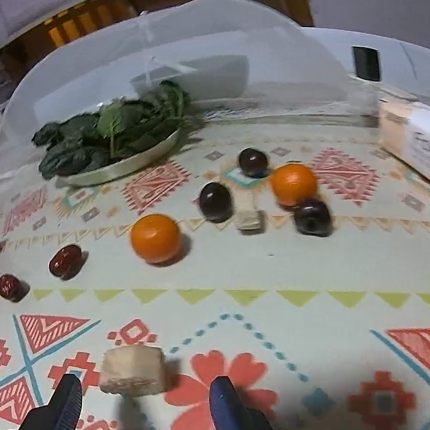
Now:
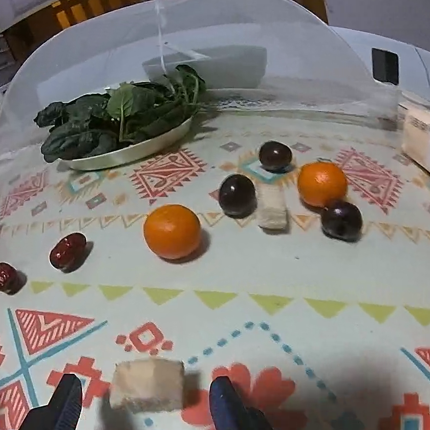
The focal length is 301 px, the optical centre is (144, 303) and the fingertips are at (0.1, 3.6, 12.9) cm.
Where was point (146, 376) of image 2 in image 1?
[127, 360]
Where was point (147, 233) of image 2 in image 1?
[134, 241]
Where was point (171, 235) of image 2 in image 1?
[153, 241]
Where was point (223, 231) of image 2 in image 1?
[204, 235]
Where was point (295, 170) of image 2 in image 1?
[271, 174]
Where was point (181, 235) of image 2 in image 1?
[162, 241]
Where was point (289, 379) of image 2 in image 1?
[260, 363]
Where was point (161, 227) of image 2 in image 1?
[146, 235]
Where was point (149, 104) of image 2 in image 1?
[136, 121]
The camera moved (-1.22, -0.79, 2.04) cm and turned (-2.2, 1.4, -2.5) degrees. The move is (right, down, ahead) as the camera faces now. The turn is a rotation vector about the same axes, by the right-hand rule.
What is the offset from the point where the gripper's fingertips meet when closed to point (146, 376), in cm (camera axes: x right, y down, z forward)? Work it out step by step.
Same point in image 1: (127, 360)
Lens distortion: small
Without the rotation = (127, 360) rotated by (2.2, -1.4, 2.5) degrees = (118, 347)
Disparity in y = 347 - 376 = -29 px
Pixels from centre = 347 - 303 = 44 px
Depth = (focal length * move down - pixels from centre * move ahead) / disparity = (301 * (-0.79) - 44 * 2.04) / (-29) = (-237.79 - 89.76) / (-29) = -327.55 / (-29) = 11.3 cm
Right of the camera = (x - centre x) * depth / focal length = (146 - 144) * 11.3 / 301 = 0.1 cm
Down from the camera = (y - centre y) * depth / focal length = (376 - 303) * 11.3 / 301 = 2.7 cm
From the fingertips = (right, down, depth) - fingertips = (0.1, 2.7, 11.3) - (0.1, 3.6, 12.9) = (0.0, -0.9, -1.6) cm
Is that point where the fingertips would close? maybe
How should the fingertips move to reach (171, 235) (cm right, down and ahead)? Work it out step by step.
Same point in image 1: (153, 241)
Lens distortion: small
Without the rotation = (153, 241) rotated by (2.2, -1.4, 2.5) degrees = (149, 229)
Disparity in x = 149 - 171 = -22 px
Pixels from centre = 149 - 144 = 5 px
Depth = (focal length * move right - pixels from centre * move ahead) / disparity = (301 * (-1.22) - 5 * 2.04) / (-22) = (-367.22 - 10.2) / (-22) = -377.42 / (-22) = 17.2 cm
Right of the camera ≈ 1.6 cm
Down from the camera ≈ -4.0 cm
From the fingertips = (right, down, depth) - fingertips = (1.6, -4.0, 17.2) - (0.1, 3.6, 12.9) = (1.5, -7.6, 4.3) cm
Is that point where the fingertips would close? no
